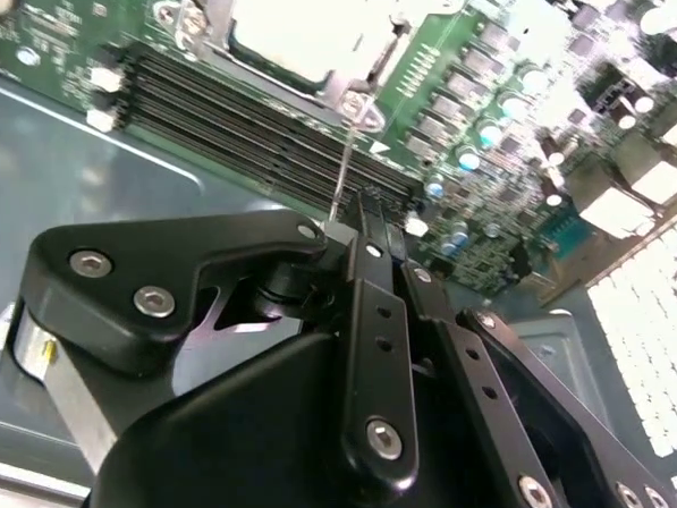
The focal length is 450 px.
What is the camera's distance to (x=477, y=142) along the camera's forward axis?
19.8 centimetres

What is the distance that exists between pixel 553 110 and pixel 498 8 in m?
0.049

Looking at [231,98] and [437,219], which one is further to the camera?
[437,219]

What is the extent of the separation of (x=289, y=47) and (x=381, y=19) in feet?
0.118

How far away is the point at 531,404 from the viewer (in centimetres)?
9.9

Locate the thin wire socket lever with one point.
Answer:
(343, 166)

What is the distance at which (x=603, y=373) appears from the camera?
17.6 cm

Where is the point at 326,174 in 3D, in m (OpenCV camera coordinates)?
(-0.006, -0.038, 0.216)

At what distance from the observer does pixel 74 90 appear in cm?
20.1

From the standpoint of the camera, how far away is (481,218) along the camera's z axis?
227 mm

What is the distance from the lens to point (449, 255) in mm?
245

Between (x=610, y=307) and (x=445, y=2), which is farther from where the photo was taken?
(x=610, y=307)

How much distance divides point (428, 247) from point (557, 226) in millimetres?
64

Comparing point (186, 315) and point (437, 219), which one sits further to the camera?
point (437, 219)

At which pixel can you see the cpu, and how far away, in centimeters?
(297, 25), 16.6 centimeters

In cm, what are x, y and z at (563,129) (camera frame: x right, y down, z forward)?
(9.6, -5.3, 19.1)

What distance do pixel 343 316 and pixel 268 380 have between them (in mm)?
24

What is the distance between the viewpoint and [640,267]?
0.596ft

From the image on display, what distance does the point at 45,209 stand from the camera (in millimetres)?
175
